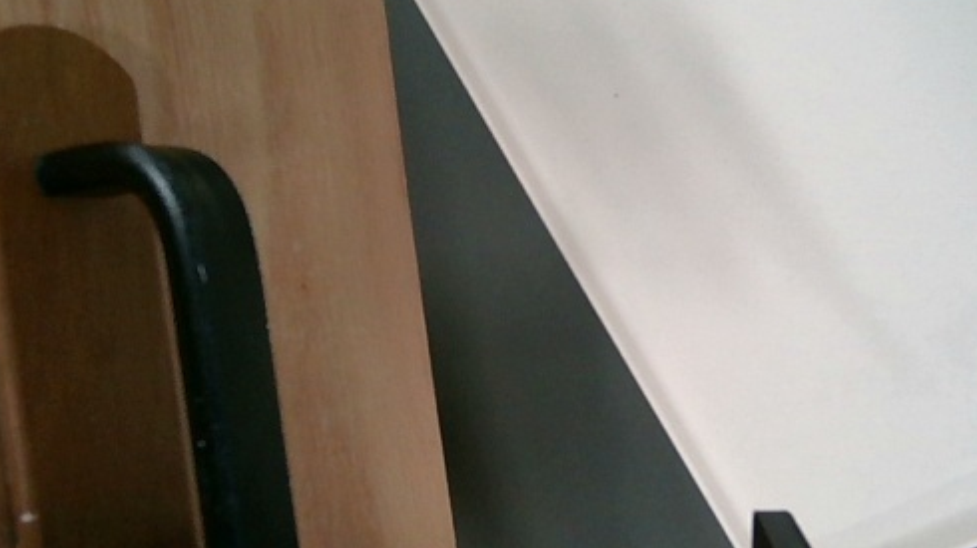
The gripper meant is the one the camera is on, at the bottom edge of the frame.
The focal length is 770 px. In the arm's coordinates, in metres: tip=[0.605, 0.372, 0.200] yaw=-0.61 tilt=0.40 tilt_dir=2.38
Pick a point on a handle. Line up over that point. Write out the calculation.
Handle: pixel (218, 381)
Going straight down, the gripper lands at: (728, 343)
Gap right in the image ~ -0.026 m
Gap up in the image ~ 0.038 m, ignoring height (the point only appears below the landing spot because of the viewpoint)
Image right, in the arm's axes = (cos(yaw), sin(yaw)) = (cos(-0.61), sin(-0.61)) = (0.820, -0.573)
Image up, in the arm's axes = (-sin(yaw), cos(yaw)) = (0.573, 0.820)
Move = gap right * image right + gap up * image up = -0.026 * (0.820, -0.573) + 0.038 * (0.573, 0.820) = (0.000, 0.046) m
New position = tip + move = (0.605, 0.372) + (0.000, 0.046) = (0.605, 0.418) m
Length of the move = sqrt(0.000**2 + 0.046**2) = 0.046 m
Lined up before the move (within 0.02 m)? 0.046 >= 0.02, so no
